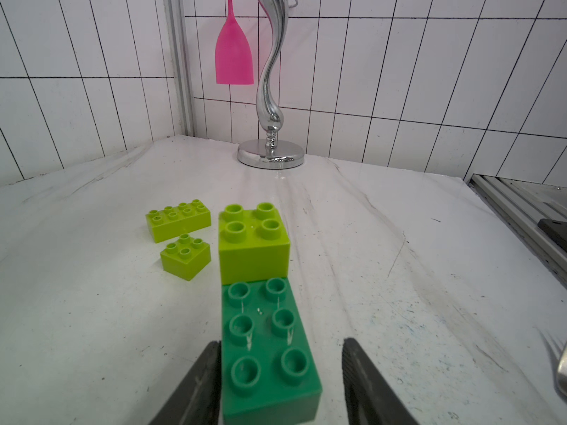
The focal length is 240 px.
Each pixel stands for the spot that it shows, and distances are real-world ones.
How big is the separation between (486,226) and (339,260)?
0.779 ft

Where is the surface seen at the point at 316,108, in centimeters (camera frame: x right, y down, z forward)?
(7.9, -22.8, 56.3)

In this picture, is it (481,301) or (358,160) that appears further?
(358,160)

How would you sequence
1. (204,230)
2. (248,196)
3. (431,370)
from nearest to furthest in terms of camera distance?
(431,370), (204,230), (248,196)

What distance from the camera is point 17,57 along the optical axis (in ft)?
1.092

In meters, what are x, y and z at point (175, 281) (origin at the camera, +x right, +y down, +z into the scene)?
(-0.091, 0.054, 0.199)

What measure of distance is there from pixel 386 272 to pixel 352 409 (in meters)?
0.173

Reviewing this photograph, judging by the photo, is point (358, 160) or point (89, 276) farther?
point (358, 160)

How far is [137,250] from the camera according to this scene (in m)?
0.226

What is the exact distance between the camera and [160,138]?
0.603 m

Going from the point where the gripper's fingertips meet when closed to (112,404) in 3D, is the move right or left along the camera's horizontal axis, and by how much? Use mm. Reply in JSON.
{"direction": "left", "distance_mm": 88}

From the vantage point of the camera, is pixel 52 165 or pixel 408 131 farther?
pixel 408 131

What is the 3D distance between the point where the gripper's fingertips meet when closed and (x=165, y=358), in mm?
94

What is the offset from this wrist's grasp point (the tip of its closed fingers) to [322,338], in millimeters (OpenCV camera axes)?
(29, 32, 72)

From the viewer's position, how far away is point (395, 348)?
0.168 m

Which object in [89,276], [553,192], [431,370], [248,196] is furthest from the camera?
[553,192]

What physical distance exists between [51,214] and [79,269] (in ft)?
0.393

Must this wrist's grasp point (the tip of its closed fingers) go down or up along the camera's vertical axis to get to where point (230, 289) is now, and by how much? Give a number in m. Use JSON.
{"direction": "up", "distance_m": 0.023}

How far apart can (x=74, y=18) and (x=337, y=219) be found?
0.525 meters

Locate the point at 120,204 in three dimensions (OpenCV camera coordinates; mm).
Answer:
(-205, -9, 294)

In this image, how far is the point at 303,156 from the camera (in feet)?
1.652

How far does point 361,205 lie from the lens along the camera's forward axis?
0.348 meters

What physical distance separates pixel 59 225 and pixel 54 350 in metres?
0.159

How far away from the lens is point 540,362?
6.67 inches

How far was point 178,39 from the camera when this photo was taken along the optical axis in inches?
22.85

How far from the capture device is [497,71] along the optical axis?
0.449 meters
